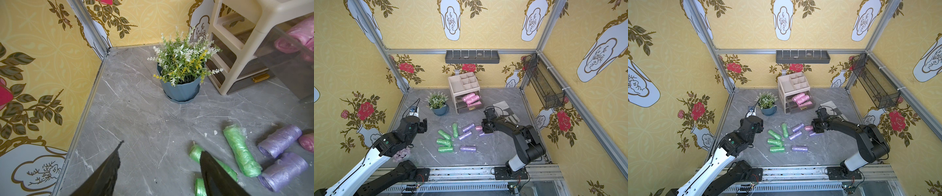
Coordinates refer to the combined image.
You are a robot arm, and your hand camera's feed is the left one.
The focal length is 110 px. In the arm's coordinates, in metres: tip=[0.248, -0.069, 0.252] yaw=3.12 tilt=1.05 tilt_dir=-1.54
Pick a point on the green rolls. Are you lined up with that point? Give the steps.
Green rolls: at (241, 149)
Spot straight below the gripper: (167, 166)
Error right in the picture ≈ 0.184 m
Error up in the picture ≈ 0.031 m
Picture right, in the arm's axes = (cos(yaw), sin(yaw)) = (cos(3.12), sin(3.12)) = (-1.000, 0.022)
Picture up, in the arm's axes = (-sin(yaw), cos(yaw)) = (-0.022, -1.000)
Move = error right × picture right + error up × picture up = 0.184 × (-1.000, 0.022) + 0.031 × (-0.022, -1.000) = (-0.185, -0.027) m
New position = tip + move = (0.248, -0.069) + (-0.185, -0.027) = (0.063, -0.096) m
Length of the move = √((-0.185)² + (-0.027)²) = 0.187 m
Lined up (within 0.02 m)? 0.187 ≥ 0.02, so no
